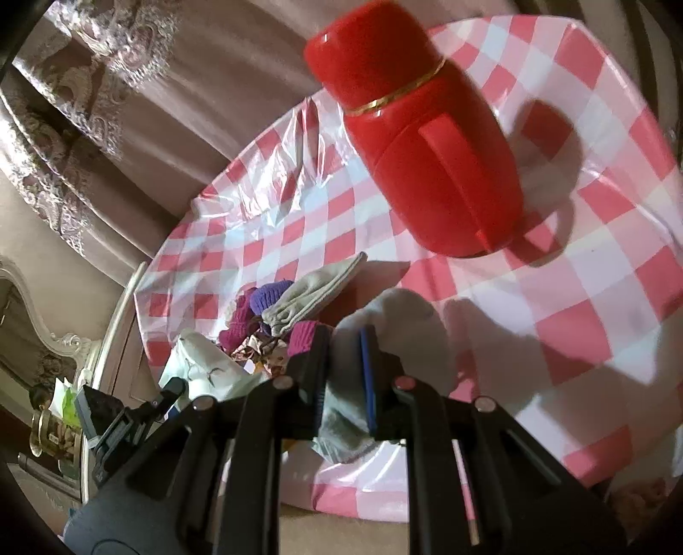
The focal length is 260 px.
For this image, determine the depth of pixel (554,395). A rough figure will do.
13 centimetres

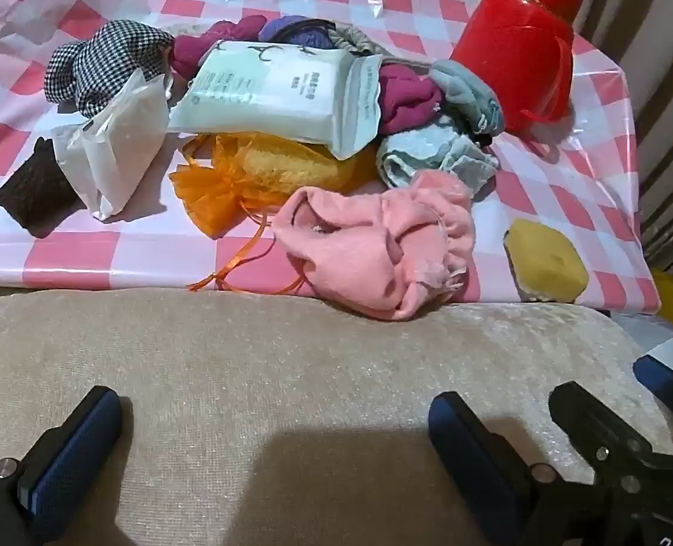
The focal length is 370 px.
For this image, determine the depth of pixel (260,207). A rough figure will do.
21 centimetres

